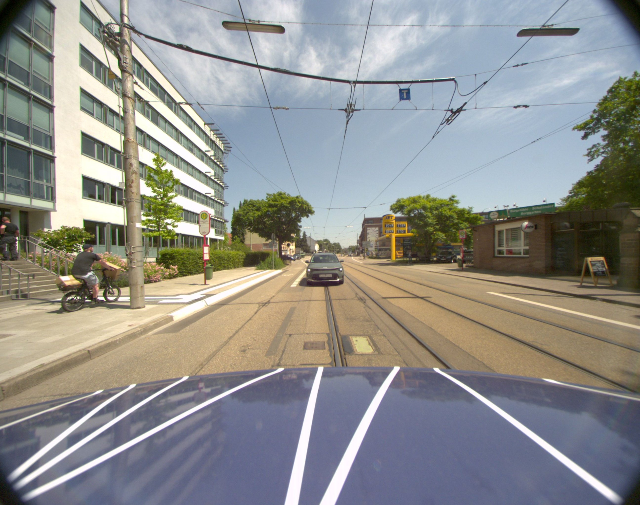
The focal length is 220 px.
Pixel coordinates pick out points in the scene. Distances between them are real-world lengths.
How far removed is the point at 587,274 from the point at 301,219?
94.4 ft

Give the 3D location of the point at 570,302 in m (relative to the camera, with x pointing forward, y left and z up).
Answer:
(7.81, -8.67, -1.66)

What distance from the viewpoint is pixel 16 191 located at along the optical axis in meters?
12.2

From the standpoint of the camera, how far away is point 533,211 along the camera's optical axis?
46.4 feet

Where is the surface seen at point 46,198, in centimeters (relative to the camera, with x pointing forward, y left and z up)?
(1372, 1676, 344)

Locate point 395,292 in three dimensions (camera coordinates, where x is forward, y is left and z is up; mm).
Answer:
(9747, -3232, -1635)

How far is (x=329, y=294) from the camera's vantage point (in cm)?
936

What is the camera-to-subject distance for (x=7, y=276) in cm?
835

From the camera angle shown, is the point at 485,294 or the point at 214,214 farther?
the point at 214,214

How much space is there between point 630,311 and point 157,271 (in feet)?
59.9

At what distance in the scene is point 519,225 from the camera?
14223mm

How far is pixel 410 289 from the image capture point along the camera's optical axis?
34.3ft

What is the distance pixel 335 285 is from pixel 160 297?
7664 mm

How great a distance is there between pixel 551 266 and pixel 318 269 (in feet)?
42.2

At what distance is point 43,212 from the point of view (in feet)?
43.9

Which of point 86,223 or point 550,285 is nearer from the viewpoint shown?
point 550,285

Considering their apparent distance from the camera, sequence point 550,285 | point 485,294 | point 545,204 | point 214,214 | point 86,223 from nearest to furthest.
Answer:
point 485,294, point 550,285, point 545,204, point 86,223, point 214,214

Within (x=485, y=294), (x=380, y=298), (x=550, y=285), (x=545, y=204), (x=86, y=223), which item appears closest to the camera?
(x=380, y=298)

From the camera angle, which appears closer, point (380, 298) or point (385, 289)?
point (380, 298)

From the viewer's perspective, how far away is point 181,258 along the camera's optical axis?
14.0m

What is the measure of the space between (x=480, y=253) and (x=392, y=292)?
39.7 feet

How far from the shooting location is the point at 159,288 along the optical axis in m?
10.7

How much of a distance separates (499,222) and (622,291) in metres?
8.75
